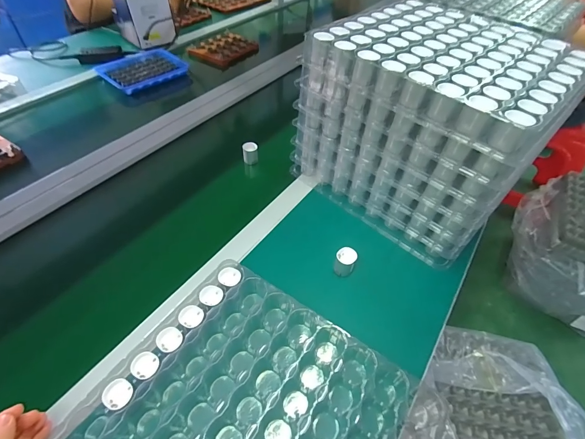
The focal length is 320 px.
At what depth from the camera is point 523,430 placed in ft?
2.405

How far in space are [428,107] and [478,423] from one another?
74.4cm

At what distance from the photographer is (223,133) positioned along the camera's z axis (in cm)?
155.1

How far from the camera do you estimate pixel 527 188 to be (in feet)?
6.436

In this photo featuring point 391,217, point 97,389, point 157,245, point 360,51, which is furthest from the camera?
point 157,245

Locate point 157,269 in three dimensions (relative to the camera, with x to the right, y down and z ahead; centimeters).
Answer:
(-26.4, 9.7, 63.1)

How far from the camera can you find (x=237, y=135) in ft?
5.301

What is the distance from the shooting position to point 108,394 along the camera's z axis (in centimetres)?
34.8

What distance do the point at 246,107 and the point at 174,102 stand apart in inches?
19.16

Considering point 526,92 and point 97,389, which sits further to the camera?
point 526,92

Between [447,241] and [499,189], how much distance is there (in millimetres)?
115

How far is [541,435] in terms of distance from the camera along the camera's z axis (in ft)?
2.451

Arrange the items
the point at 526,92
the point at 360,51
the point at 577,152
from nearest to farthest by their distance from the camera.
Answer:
the point at 526,92 → the point at 360,51 → the point at 577,152

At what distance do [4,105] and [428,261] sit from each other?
3.546 ft

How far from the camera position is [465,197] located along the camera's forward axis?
420 millimetres

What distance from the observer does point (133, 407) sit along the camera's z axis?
1.157ft

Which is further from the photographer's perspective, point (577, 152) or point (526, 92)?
point (577, 152)

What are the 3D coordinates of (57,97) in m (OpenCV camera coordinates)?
(-0.647, -0.338, 0.891)

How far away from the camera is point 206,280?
443 millimetres

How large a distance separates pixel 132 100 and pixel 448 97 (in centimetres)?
85.2

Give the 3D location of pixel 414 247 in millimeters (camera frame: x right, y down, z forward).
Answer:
(203, 47, 537)

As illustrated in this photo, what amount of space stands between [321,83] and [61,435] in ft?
1.769

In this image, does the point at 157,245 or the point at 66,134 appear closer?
the point at 157,245
